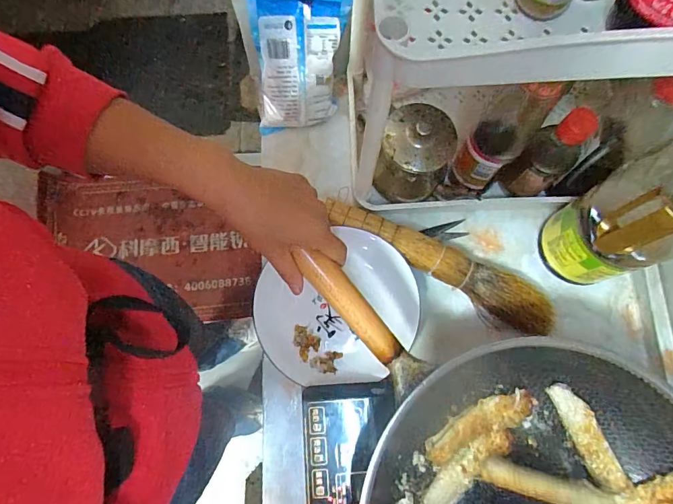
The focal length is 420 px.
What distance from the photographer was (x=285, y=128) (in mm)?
576

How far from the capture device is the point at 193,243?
1.293m

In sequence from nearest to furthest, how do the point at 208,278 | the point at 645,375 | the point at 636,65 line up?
the point at 636,65
the point at 645,375
the point at 208,278

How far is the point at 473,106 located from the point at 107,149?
0.474m

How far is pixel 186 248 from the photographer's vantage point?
4.227ft

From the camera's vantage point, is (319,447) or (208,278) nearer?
(319,447)

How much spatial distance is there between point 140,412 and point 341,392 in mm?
204

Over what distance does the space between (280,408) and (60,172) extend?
336mm

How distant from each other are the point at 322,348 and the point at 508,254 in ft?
0.883

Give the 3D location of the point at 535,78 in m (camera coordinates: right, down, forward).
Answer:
(0.136, -0.118, 0.288)

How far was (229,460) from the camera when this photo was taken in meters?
1.120

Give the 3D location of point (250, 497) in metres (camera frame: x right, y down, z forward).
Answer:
(-0.223, 0.643, 1.062)

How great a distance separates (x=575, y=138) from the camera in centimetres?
43.1

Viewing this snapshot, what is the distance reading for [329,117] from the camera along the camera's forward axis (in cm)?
58.3

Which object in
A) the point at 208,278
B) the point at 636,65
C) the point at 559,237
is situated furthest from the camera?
the point at 208,278

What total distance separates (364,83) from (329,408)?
446 mm

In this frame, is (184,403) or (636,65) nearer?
(636,65)

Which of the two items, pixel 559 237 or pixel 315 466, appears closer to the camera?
pixel 315 466

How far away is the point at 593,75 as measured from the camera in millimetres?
287

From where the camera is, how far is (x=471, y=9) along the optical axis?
0.319m

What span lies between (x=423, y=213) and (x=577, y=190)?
0.600 ft

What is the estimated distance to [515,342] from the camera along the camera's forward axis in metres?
0.376

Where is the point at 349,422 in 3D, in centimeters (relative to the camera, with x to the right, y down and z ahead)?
(1.4, 18.3, 44.0)
